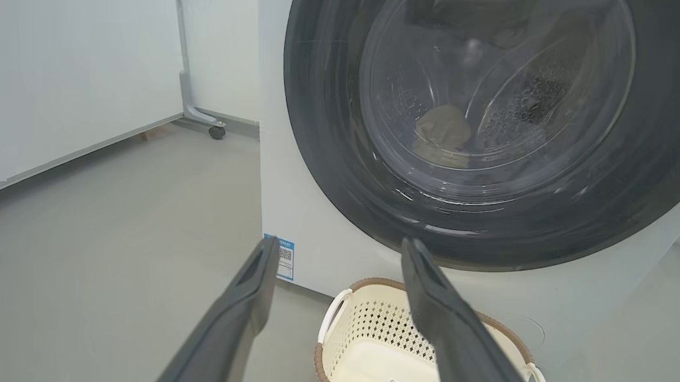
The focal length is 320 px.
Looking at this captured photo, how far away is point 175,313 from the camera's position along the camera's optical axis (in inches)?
24.53

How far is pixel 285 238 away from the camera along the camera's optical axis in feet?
2.020

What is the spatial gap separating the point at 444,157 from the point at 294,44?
0.258m

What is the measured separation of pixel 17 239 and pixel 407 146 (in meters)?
0.958

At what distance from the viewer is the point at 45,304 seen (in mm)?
606

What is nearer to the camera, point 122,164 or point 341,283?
point 341,283

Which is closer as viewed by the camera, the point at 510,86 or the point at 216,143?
the point at 510,86

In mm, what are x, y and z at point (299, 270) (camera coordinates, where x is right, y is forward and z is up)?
(-84, 650, -166)

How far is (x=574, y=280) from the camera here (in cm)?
45.5

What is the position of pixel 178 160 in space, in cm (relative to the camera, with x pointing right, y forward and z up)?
(-59.9, 116.8, 11.0)

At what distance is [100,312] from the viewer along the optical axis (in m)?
0.606

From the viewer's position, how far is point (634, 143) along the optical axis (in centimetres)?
33.1

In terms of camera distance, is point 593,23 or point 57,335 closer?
point 593,23

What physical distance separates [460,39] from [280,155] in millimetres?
307

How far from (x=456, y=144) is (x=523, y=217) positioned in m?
0.131

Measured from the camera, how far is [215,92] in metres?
1.393

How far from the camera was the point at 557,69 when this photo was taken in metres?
0.366
